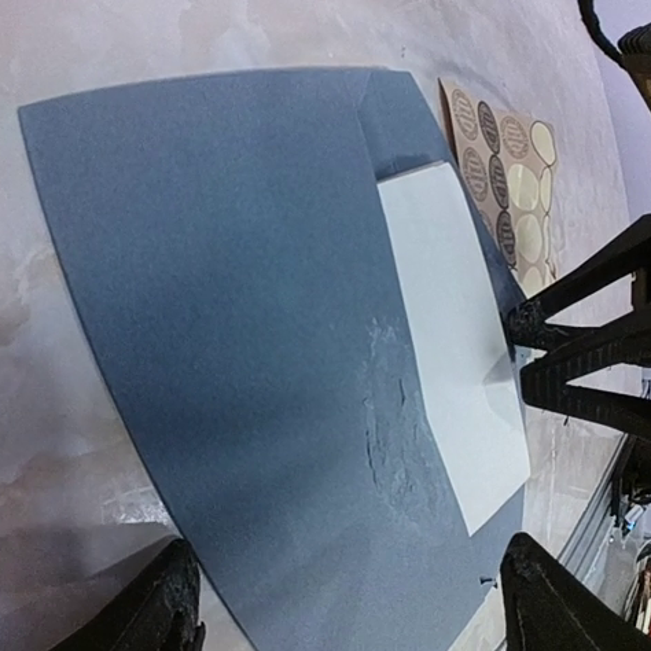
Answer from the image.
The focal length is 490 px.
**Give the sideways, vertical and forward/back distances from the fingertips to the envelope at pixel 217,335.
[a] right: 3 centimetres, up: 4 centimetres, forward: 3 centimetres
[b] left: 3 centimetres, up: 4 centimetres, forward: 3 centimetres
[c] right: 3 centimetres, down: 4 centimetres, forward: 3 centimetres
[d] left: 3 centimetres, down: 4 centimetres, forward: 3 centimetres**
b

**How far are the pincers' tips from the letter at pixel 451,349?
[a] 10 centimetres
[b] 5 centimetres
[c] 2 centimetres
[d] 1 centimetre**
a

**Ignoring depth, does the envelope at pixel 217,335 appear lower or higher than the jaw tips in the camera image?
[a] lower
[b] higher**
b

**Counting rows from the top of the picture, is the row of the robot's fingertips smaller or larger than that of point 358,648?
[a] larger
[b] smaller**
b

